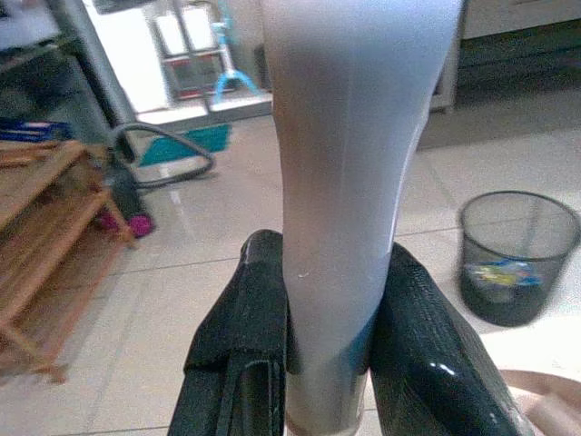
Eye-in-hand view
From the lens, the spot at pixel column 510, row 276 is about 778mm away.
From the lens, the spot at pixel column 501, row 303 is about 830mm away.
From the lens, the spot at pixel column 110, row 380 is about 913mm away.
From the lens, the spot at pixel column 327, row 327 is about 67mm away.
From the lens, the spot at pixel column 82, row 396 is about 891mm away.
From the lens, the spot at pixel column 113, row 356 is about 965mm away.
